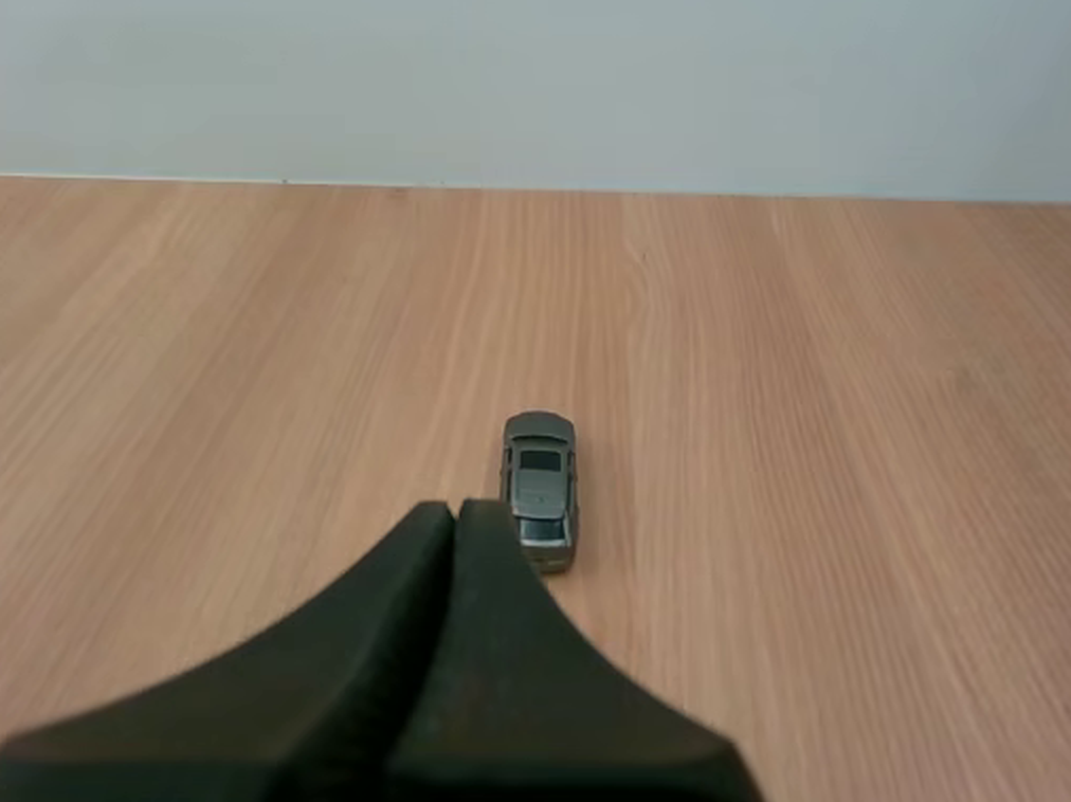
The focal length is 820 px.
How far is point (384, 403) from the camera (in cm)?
33.3
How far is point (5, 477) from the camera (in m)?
0.298
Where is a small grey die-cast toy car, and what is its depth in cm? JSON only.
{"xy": [536, 449], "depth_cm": 28.1}
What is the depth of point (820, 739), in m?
0.223
